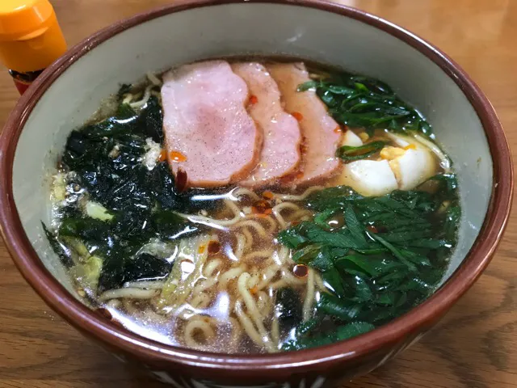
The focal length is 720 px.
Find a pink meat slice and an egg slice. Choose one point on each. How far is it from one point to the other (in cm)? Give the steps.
Pink meat slice: pixel (208, 124), depth ≈ 29.9 cm
Egg slice: pixel (369, 177), depth ≈ 28.0 cm
Difference across the image ≈ 6.7 cm
Depth difference = 29.9 - 28.0 = 1.9 cm
Straight-line distance = √(difference across the image² + depth difference²) = √(6.7² + 1.9²) = 7.0 cm
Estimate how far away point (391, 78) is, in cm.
31.0
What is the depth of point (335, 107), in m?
0.31
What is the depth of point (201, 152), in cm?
28.8
